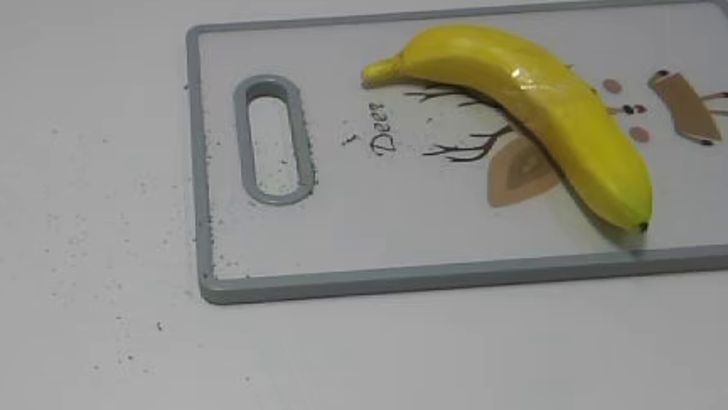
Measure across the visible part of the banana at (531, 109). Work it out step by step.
True size ~ 15.7 cm
Edge pixels: (412, 42), (650, 177)
Size in pixels = sqrt((650 - 412)**2 + (177 - 42)**2) = 274 px
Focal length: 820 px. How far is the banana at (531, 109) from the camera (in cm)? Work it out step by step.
Depth = focal length * true size / size in pixels = 820 * 15.7 / 274 = 47.0 cm
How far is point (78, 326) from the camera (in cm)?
41.0
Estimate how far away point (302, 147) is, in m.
0.475
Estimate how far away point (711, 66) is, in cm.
50.5
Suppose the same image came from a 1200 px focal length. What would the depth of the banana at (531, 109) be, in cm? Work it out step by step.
Depth = focal length * true size / size in pixels = 1200 * 15.7 / 274 = 68.8 cm
